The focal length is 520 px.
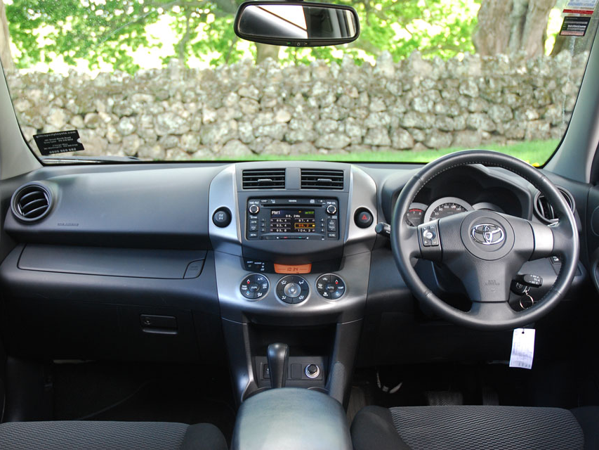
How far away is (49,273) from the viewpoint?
235 centimetres

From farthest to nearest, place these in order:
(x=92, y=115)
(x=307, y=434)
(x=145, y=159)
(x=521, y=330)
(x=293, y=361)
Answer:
(x=92, y=115) > (x=145, y=159) > (x=293, y=361) > (x=521, y=330) > (x=307, y=434)

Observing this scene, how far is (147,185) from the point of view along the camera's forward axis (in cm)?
241

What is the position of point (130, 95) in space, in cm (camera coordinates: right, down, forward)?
(-159, -121, 483)

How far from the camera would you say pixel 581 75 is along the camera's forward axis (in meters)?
2.44

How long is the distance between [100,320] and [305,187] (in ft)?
3.77

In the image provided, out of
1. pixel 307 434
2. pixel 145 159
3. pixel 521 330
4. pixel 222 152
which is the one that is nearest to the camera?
pixel 307 434

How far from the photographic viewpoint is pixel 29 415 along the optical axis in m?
2.53

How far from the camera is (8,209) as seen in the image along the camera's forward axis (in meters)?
2.40

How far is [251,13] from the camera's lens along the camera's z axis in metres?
2.16

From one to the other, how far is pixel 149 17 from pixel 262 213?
1.54 m

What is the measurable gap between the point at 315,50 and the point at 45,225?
10.4ft

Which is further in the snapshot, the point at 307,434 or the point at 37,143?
the point at 37,143

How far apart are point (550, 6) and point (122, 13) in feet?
8.05

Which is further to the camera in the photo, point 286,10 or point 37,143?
point 37,143

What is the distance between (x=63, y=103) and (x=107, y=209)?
5.79 ft

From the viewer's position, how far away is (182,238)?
2.32m

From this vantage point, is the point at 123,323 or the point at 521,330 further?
the point at 123,323

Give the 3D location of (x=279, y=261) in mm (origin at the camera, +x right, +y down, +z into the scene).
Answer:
(-88, 160, 2238)

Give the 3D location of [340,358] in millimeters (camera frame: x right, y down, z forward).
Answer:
(182, 594, 2308)

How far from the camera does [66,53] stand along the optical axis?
9.50ft

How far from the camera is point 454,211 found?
215cm

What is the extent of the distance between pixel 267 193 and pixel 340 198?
0.32 meters
